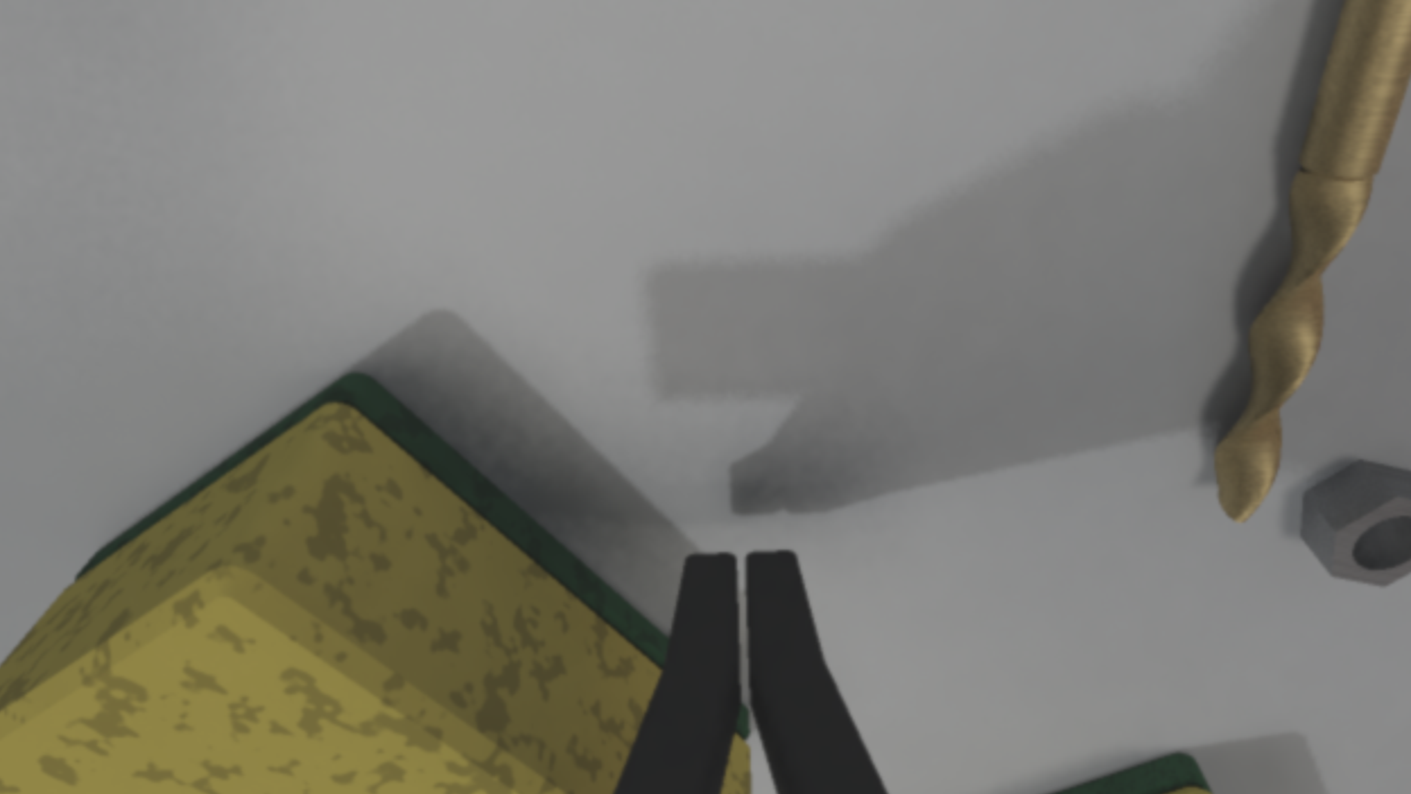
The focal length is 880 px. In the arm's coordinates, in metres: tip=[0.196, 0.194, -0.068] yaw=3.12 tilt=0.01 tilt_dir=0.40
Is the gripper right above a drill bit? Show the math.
Drill bit: pixel (1366, 78)
Spot straight below the gripper: (740, 504)
Gap right in the picture: about 0.069 m
Gap up in the picture: about 0.063 m
Picture right, in the arm's axes = (cos(yaw), sin(yaw)) = (cos(3.12), sin(3.12)) = (-1.000, 0.022)
Picture up, in the arm's axes = (-sin(yaw), cos(yaw)) = (-0.022, -1.000)
Move = gap right * picture right + gap up * picture up = 0.069 * (-1.000, 0.022) + 0.063 * (-0.022, -1.000) = (-0.070, -0.061) m
Target = tip + move = (0.196, 0.194) + (-0.070, -0.061) = (0.126, 0.133) m
Distance to move = sqrt((-0.070)^2 + (-0.061)^2) = 0.093 m
Lined up (within 0.02 m)? 0.093 >= 0.02, so no
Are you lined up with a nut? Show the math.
Nut: pixel (1364, 505)
Spot straight below the gripper: (740, 504)
Gap right in the picture: about 0.089 m
Gap up in the picture: about 0.002 m
Picture right, in the arm's axes = (cos(yaw), sin(yaw)) = (cos(3.12), sin(3.12)) = (-1.000, 0.022)
Picture up, in the arm's axes = (-sin(yaw), cos(yaw)) = (-0.022, -1.000)
Move = gap right * picture right + gap up * picture up = 0.089 * (-1.000, 0.022) + 0.002 * (-0.022, -1.000) = (-0.089, 0.000) m
Target = tip + move = (0.196, 0.194) + (-0.089, 0.000) = (0.107, 0.194) m
Distance to move = sqrt((-0.089)^2 + 0.000^2) = 0.089 m
Lined up (within 0.02 m)? 0.089 >= 0.02, so no
